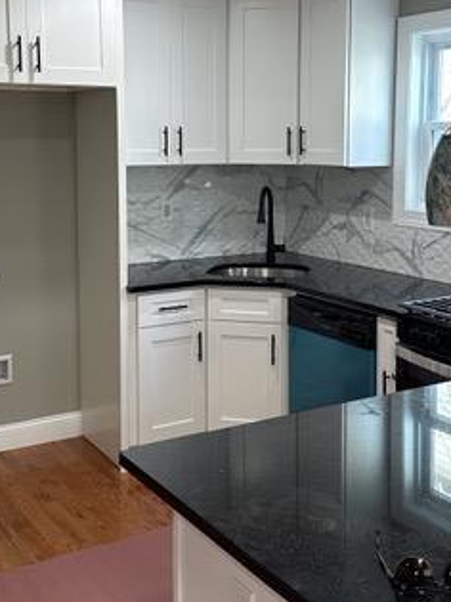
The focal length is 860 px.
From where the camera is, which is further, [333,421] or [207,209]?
[207,209]

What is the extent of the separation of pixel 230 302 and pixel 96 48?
4.31 feet

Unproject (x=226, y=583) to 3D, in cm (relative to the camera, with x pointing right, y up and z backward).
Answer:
(0, -56, -177)

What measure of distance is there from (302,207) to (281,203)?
161 mm

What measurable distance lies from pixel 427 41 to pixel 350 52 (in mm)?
374

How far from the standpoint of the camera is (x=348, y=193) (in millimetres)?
4394

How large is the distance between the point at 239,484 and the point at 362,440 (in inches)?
14.3

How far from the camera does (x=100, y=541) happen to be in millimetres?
3494

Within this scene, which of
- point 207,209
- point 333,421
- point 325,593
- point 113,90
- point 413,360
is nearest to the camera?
point 325,593

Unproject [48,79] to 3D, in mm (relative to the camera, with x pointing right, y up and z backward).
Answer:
(-753, 945, -3633)

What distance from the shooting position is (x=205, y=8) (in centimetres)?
418

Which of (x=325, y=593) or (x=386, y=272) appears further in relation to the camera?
(x=386, y=272)

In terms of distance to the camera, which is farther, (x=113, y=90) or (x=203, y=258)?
(x=203, y=258)

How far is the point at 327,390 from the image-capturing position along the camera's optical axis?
378 cm

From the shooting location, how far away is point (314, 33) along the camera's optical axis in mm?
4031

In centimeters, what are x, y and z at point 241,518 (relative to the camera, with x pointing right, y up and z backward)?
(3, -40, -162)

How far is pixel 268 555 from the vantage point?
1495 mm

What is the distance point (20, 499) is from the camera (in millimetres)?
3871

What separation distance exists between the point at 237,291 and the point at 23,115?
1.34 m

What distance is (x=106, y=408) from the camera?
4.26 m

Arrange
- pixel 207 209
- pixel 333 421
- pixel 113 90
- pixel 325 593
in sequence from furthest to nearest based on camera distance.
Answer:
pixel 207 209, pixel 113 90, pixel 333 421, pixel 325 593

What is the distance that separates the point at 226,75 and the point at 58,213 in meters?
1.09

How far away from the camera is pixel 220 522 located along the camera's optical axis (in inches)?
63.4
